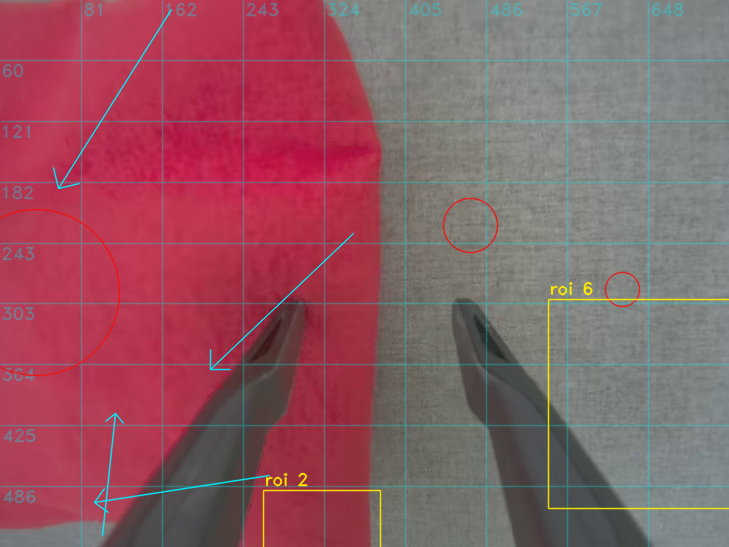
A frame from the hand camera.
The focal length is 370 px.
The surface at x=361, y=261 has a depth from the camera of twelve centimetres.
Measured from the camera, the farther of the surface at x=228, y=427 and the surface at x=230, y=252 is the surface at x=230, y=252.
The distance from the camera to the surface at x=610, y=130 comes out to eleven centimetres.
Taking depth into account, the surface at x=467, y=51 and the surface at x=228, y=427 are twelve centimetres apart.
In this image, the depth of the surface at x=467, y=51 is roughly eleven centimetres.
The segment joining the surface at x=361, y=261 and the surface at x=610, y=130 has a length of eight centimetres.
